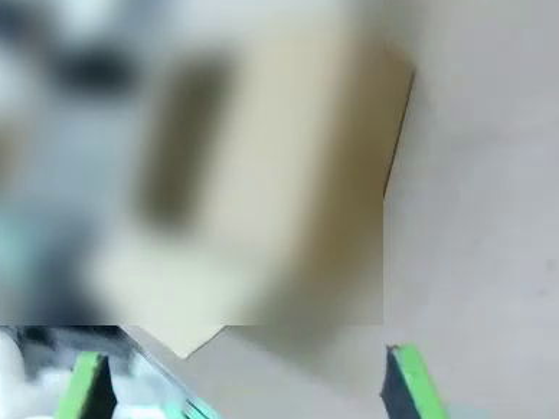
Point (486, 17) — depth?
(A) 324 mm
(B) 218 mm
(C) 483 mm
(C)
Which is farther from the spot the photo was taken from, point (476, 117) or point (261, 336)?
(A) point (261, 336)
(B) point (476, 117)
(A)
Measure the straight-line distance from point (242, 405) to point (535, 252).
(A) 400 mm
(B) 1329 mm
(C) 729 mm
(A)
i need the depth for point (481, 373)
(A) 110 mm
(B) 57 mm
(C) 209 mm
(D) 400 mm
(D)
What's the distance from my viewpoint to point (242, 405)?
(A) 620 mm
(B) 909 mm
(A)
